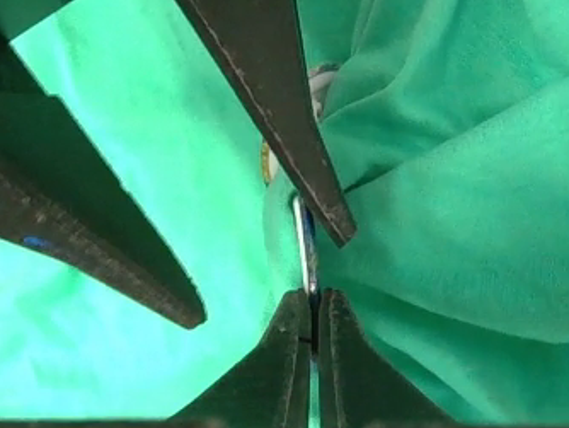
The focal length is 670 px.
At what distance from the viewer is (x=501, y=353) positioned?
0.562 feet

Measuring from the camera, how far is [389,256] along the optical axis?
17.0 centimetres

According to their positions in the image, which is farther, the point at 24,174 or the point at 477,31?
the point at 477,31

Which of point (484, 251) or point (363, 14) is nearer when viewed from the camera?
point (484, 251)

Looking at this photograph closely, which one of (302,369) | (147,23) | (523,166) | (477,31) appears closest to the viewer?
(302,369)

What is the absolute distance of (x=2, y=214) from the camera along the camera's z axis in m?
0.115

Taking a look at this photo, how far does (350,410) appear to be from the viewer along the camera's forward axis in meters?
0.083

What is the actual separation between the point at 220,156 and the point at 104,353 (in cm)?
11.1

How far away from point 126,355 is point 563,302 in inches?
7.54

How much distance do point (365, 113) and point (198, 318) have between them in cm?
6.9

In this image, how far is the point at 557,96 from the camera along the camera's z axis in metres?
0.146

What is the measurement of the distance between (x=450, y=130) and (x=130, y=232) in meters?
0.085

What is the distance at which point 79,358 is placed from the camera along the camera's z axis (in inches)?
11.86

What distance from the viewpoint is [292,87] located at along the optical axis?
117 mm

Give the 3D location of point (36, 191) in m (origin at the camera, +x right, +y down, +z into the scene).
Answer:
(-0.042, -0.004, 0.115)

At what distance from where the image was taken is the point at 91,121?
272 millimetres

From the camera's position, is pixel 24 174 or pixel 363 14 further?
pixel 363 14

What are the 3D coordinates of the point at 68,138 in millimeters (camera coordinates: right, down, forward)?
(-44, -15, 141)

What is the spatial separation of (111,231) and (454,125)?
0.091 meters

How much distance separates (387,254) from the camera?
0.170m

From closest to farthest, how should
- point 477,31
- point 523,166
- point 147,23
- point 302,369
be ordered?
point 302,369 → point 523,166 → point 477,31 → point 147,23

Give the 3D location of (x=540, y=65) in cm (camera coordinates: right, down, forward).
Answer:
(6.5, -3.8, 16.7)

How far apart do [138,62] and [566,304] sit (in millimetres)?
175
